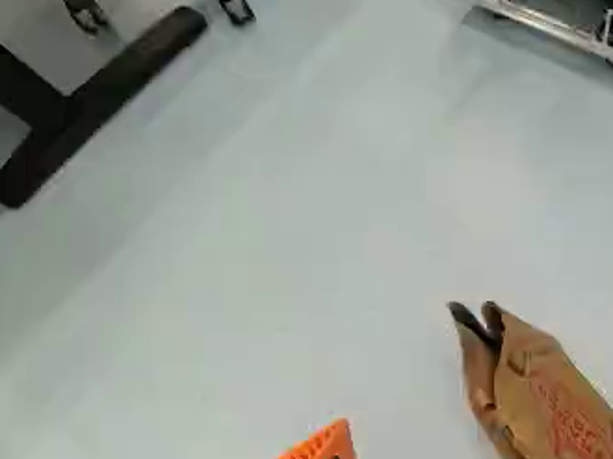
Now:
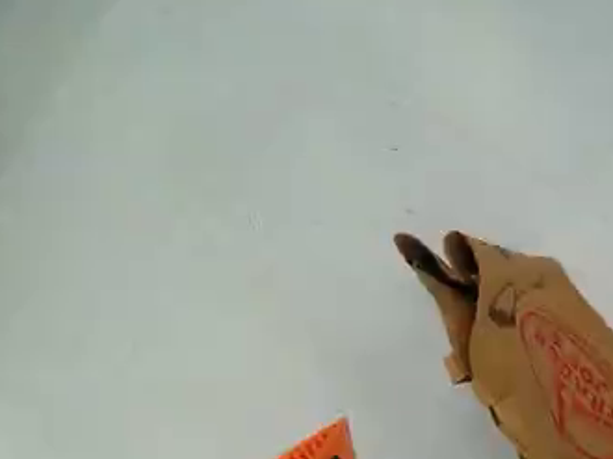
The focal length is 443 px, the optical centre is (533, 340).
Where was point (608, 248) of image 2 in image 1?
[597, 332]
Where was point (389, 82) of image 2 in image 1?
[433, 207]
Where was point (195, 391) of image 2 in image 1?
[250, 439]
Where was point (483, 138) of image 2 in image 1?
[502, 248]
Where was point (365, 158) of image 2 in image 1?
[410, 260]
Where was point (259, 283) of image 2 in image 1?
[316, 351]
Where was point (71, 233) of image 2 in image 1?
[167, 307]
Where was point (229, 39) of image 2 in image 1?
[316, 173]
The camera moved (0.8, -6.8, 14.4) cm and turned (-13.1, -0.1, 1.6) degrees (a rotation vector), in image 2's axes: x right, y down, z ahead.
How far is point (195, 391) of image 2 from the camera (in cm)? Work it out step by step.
Match in image 1: (250, 439)
Lens distortion: small
Corrected for the turn = (250, 439) rotated by (13.1, 0.1, -1.6) degrees = (260, 344)
Disparity in x = 260 - 195 = 65 px
Pixels from centre = 260 - 533 = -273 px
Depth = (focal length × move right - pixels from centre × move ahead) / disparity = (443 × 0.8 - (-273) × 14.4) / 65 = (354.4 - (-3931.2)) / 65 = 4285.6 / 65 = 65.9 cm
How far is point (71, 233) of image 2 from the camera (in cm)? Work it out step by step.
Match in image 1: (167, 307)
Lens distortion: too large to triangulate
Depth ≈ 66.2 cm
